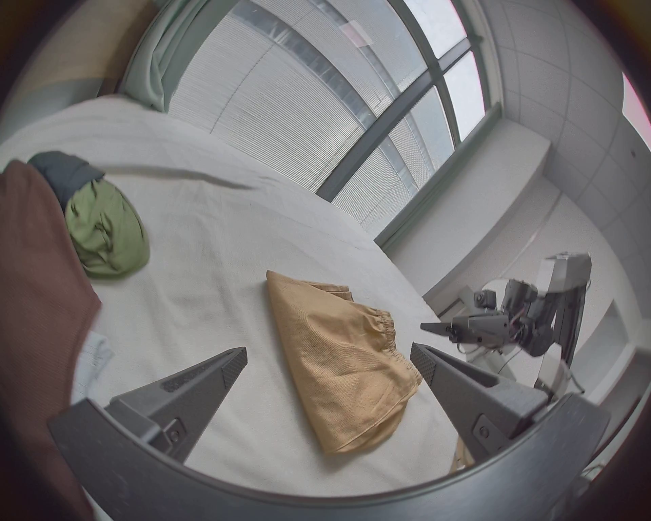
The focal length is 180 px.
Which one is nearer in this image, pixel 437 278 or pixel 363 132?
pixel 363 132

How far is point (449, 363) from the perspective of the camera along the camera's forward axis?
0.202 ft

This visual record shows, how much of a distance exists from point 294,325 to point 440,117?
2.232 meters

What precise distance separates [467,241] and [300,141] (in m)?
1.875

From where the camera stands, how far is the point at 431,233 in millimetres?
1820

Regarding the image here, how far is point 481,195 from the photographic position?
4.826 ft

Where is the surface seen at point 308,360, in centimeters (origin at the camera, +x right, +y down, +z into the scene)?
(-1.9, 11.1, 18.1)

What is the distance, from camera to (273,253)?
0.344m

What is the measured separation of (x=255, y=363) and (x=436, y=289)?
226.1cm

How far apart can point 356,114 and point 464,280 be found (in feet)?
7.709

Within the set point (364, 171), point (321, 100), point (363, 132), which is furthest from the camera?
point (364, 171)

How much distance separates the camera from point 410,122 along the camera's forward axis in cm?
120.3

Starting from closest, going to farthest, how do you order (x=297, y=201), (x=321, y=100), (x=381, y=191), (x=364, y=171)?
(x=297, y=201), (x=321, y=100), (x=364, y=171), (x=381, y=191)

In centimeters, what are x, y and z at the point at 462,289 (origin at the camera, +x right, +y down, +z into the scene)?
(170.9, 36.0, 183.4)

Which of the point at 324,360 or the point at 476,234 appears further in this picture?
the point at 476,234

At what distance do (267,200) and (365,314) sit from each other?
1.448 ft

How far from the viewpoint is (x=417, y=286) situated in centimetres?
185.9

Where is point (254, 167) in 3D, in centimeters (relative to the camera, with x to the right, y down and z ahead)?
(-33.5, -44.3, 73.5)

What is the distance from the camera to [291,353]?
7.43 inches

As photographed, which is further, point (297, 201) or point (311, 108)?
point (311, 108)

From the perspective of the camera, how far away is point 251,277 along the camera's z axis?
260mm

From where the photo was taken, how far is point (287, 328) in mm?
204

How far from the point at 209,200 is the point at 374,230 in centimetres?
190.0
